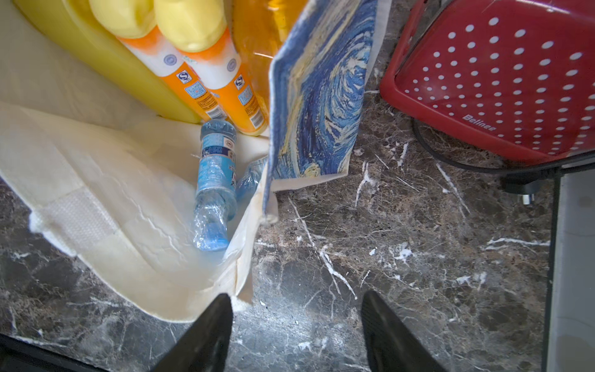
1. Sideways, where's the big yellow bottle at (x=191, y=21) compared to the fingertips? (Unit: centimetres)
It comes to 7.5 cm to the left.
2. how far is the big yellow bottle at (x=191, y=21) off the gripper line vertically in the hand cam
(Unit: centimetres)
Roughly 11.8 cm up.
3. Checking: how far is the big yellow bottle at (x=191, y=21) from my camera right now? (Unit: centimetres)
The big yellow bottle at (x=191, y=21) sits about 14.5 cm away.
